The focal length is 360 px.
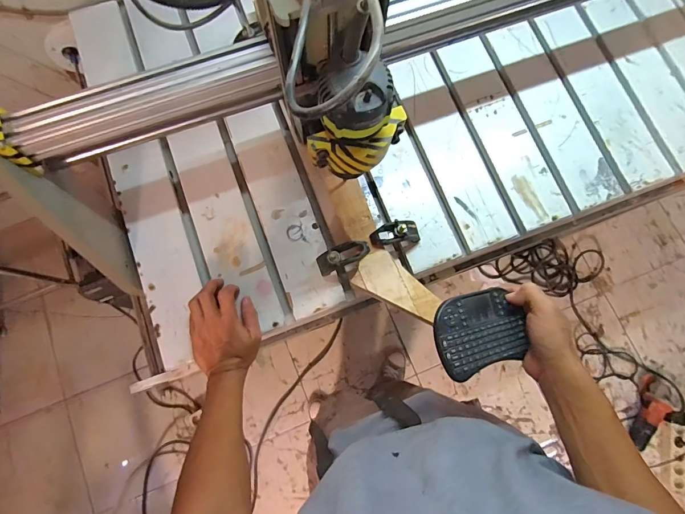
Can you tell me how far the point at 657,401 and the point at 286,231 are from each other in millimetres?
1404

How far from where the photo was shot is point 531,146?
64.4 centimetres

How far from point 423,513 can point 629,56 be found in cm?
86.2

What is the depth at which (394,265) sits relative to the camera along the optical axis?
1.823 ft

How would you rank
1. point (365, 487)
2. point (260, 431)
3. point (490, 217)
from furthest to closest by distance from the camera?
point (260, 431), point (490, 217), point (365, 487)

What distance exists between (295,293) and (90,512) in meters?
1.24

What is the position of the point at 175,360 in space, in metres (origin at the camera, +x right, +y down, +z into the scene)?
(-0.257, 0.160, 0.561)

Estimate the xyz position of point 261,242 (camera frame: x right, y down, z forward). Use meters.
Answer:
(-0.136, -0.024, 0.613)

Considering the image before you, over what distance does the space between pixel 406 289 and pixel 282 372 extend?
35.78 inches

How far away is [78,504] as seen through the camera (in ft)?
3.95

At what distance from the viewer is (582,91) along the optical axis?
0.67 m

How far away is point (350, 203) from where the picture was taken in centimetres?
58.9

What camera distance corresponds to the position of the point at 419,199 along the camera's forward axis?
24.38 inches

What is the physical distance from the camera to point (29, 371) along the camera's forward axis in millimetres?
1268

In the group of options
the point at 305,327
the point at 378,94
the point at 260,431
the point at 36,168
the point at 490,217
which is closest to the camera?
the point at 378,94

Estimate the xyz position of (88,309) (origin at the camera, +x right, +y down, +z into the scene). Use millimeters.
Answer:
(-926, 192, 1329)

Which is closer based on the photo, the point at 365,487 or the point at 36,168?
the point at 365,487

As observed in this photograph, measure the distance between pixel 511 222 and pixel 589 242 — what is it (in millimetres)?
1039

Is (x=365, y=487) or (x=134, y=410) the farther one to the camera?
(x=134, y=410)

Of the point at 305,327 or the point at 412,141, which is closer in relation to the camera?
the point at 412,141

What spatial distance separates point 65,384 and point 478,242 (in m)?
1.45

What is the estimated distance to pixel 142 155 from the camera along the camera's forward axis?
24.67 inches

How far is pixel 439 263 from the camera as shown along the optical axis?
601mm
